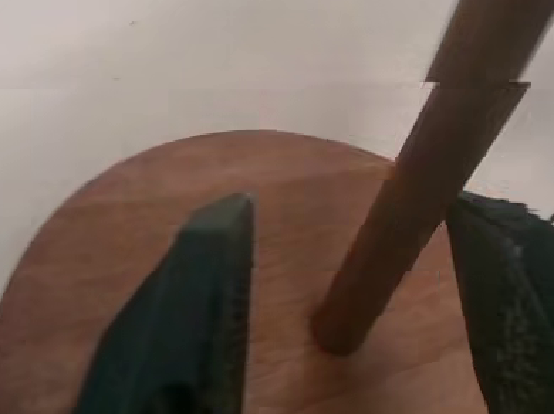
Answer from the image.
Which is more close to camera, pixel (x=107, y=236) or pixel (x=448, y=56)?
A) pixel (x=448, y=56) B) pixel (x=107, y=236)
A
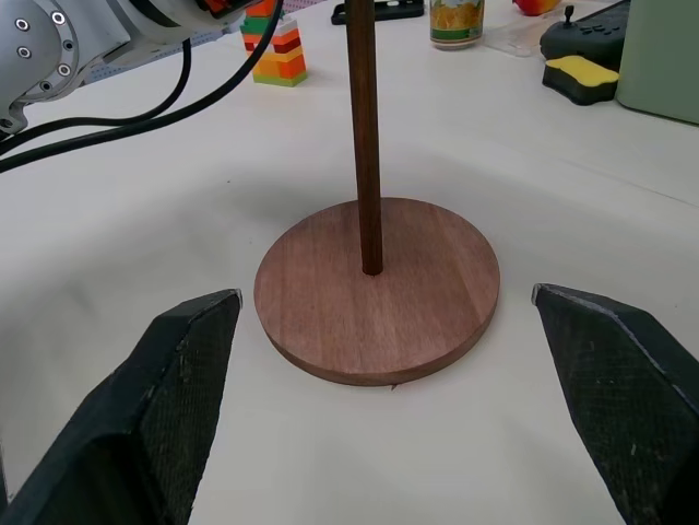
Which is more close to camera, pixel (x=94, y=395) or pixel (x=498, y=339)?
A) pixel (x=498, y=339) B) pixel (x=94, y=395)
B
